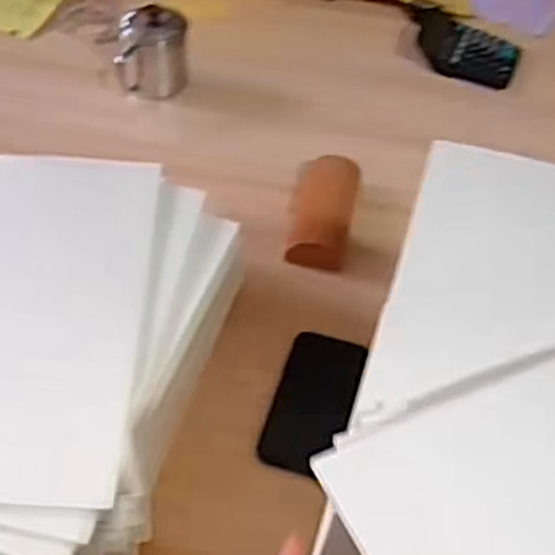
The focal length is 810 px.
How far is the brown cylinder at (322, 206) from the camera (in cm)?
94.6
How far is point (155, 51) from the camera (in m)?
1.057
